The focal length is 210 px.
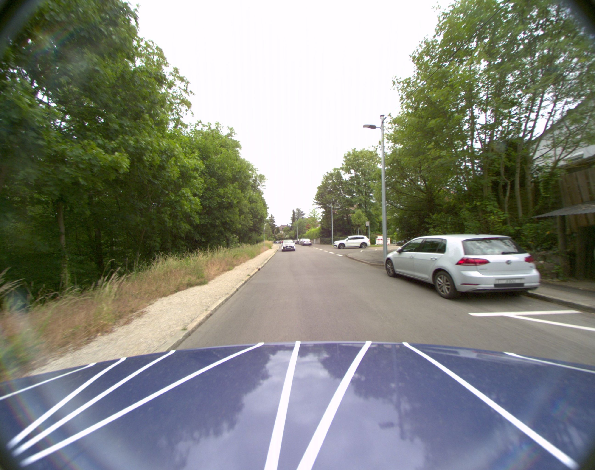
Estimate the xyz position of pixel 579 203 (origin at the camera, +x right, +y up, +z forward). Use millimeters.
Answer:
(8366, 1007, 6232)

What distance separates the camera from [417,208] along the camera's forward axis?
12.8 meters

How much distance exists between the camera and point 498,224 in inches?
289

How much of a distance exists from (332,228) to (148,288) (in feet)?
125

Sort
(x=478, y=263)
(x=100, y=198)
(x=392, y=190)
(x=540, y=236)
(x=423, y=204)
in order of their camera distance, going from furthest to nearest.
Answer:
1. (x=392, y=190)
2. (x=423, y=204)
3. (x=100, y=198)
4. (x=540, y=236)
5. (x=478, y=263)

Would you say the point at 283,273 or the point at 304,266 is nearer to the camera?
the point at 283,273

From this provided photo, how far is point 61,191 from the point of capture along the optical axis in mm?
4643

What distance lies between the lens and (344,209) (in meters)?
38.6

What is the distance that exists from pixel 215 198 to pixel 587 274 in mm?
15874

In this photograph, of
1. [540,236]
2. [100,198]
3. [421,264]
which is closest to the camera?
[421,264]

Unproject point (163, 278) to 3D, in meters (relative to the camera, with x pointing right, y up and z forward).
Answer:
(-4.22, -1.27, 6.53)

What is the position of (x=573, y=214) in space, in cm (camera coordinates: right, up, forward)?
(710, 60, 539)

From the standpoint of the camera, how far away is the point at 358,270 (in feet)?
31.8

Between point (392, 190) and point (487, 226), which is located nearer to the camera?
point (487, 226)

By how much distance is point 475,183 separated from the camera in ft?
26.9

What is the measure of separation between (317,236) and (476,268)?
43766 millimetres

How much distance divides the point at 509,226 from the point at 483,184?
181 centimetres

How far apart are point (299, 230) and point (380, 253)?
2425 inches

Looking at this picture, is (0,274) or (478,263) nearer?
(478,263)

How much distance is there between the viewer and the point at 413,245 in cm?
629

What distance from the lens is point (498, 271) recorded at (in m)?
4.09

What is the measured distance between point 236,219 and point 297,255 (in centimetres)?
651

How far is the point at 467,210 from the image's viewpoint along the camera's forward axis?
27.8 feet
